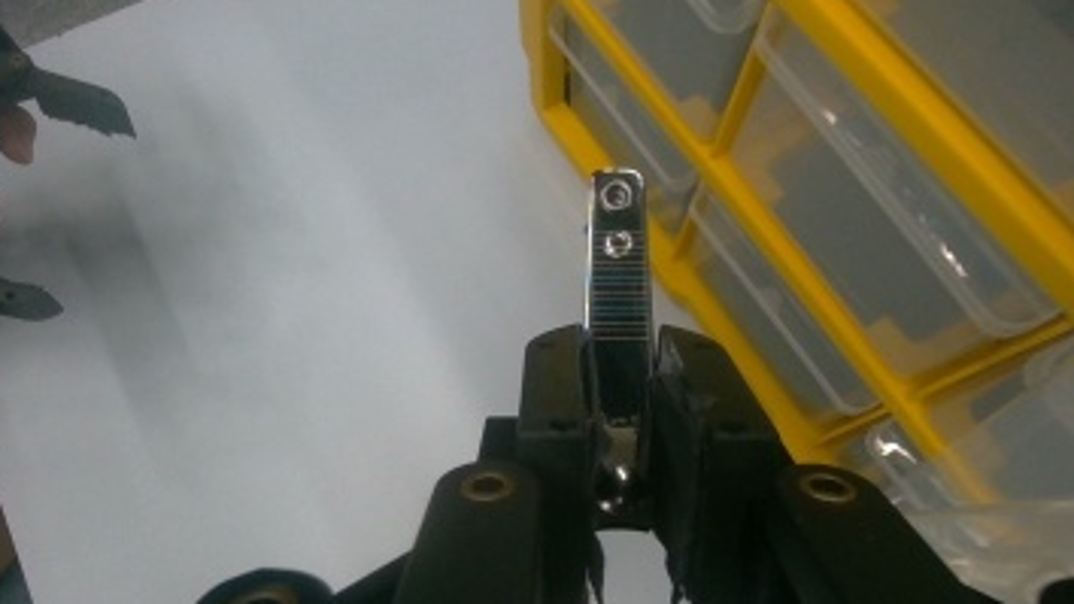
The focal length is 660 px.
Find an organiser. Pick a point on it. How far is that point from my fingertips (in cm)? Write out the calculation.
Where the fingertips would meet: pixel (606, 386), depth ≈ 11.2 cm
Organiser: pixel (847, 159), depth ≈ 19.0 cm
Forward = object depth - fingertip depth = 19.0 - 11.2 = 7.8 cm
Right of the fingertips ≈ 7.6 cm
Down from the fingertips ≈ -6.1 cm
Straight-line distance = √(forward² + right² + down²) = √(7.8² + 7.6² + (-6.1)²) = 12.5 cm
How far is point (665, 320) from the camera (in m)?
0.381
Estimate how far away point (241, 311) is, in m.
0.381
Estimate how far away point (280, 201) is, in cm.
40.3
